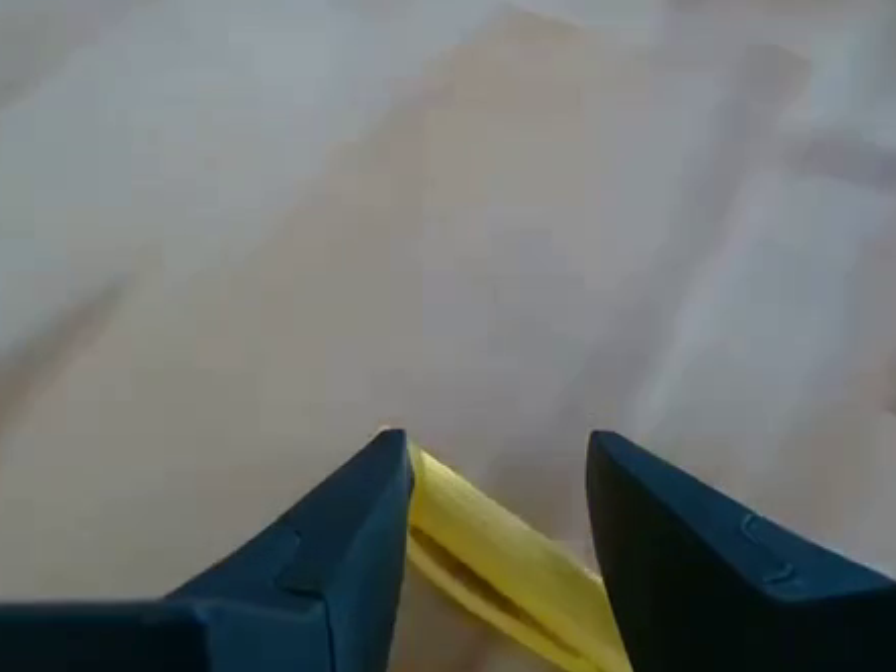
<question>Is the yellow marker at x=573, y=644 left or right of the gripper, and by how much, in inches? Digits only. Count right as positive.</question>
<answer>+0.4</answer>
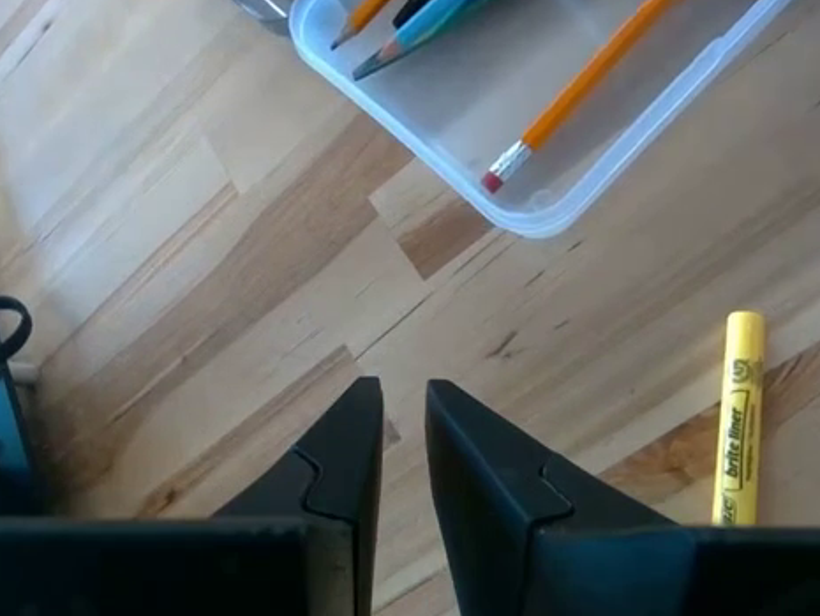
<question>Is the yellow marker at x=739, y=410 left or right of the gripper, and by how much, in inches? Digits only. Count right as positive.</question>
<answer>+3.8</answer>
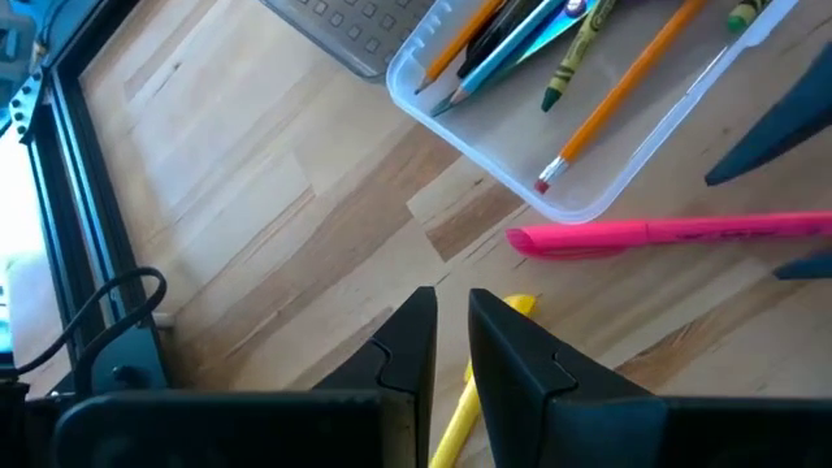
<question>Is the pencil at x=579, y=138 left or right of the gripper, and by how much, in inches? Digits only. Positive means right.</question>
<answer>+2.7</answer>
